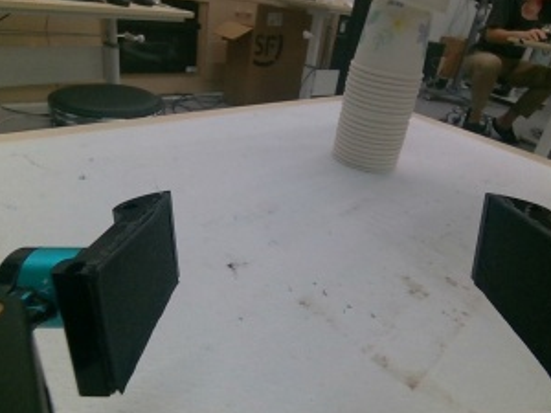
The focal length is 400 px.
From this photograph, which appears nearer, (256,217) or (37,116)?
(256,217)

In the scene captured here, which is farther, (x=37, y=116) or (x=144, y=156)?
(x=37, y=116)

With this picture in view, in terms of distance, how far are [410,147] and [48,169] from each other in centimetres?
40.7

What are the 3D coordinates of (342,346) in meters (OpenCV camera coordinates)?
(0.034, 0.071, 0.201)

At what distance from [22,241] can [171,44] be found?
8.928 ft

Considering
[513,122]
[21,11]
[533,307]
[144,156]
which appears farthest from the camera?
[513,122]

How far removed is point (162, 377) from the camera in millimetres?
172

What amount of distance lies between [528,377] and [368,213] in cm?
16.6

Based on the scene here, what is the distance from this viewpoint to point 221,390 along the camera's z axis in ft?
0.56

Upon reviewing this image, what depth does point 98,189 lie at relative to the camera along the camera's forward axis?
30.5cm

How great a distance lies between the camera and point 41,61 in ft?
5.47

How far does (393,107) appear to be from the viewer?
0.38 metres

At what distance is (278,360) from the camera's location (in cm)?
18.7

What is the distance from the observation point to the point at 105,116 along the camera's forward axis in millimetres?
1094

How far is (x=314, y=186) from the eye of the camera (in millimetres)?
363

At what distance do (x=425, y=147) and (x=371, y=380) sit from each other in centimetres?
40.6

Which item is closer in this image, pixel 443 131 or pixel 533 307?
pixel 533 307

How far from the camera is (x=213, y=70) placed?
291.4 cm

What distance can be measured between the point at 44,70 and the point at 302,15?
1590mm

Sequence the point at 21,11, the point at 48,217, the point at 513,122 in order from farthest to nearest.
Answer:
the point at 513,122, the point at 21,11, the point at 48,217

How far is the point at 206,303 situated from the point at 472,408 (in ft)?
0.46

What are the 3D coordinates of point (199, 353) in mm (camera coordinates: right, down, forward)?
(-35, 68, 185)

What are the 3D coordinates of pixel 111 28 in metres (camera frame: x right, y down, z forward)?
(-0.722, -0.786, 1.786)
